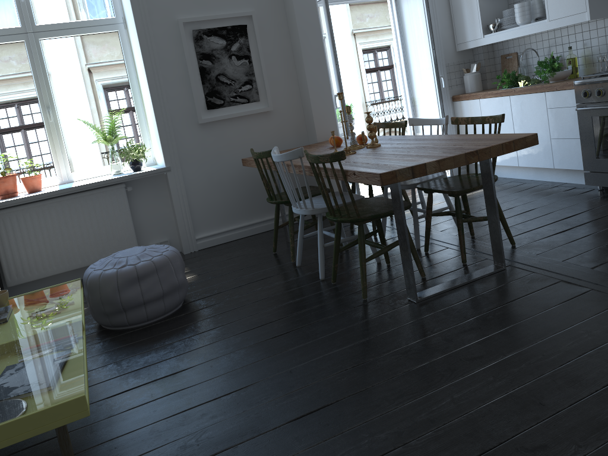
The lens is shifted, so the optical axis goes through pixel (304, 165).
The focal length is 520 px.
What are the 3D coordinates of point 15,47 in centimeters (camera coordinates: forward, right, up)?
(436, -241, 99)

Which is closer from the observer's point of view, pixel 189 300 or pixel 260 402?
pixel 260 402

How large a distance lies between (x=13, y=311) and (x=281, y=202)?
6.99m

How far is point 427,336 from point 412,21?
15759 mm

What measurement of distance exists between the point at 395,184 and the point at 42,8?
11.6 ft

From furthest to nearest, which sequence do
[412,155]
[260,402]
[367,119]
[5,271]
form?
[5,271] > [367,119] > [412,155] > [260,402]

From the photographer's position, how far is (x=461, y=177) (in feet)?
11.1

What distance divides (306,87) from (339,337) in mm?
2728

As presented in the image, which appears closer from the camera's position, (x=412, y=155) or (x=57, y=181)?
(x=412, y=155)

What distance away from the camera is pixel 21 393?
836 centimetres

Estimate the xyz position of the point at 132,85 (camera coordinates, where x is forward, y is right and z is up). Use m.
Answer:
(4.73, -1.55, 0.72)

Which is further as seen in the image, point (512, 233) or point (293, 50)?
point (293, 50)

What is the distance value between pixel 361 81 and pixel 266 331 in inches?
490

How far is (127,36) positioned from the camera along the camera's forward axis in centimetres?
470

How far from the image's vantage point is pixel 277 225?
399cm

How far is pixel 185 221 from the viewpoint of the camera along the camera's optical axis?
448 cm

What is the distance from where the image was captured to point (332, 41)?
488 centimetres

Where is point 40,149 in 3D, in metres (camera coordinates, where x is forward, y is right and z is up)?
(4.47, -2.25, 0.14)

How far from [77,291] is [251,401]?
7.41 m

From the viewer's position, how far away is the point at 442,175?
3605 mm

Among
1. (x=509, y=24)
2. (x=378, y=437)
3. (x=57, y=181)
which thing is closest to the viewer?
(x=378, y=437)

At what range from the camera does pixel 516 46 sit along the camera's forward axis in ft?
17.4

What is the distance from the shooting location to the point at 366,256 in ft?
11.7
